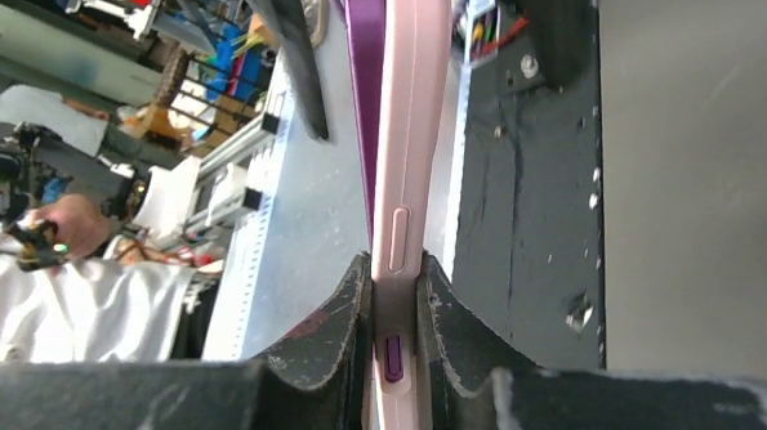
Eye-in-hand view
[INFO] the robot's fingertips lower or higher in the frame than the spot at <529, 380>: higher
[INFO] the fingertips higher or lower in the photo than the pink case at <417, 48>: lower
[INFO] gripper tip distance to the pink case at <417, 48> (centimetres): 7.3
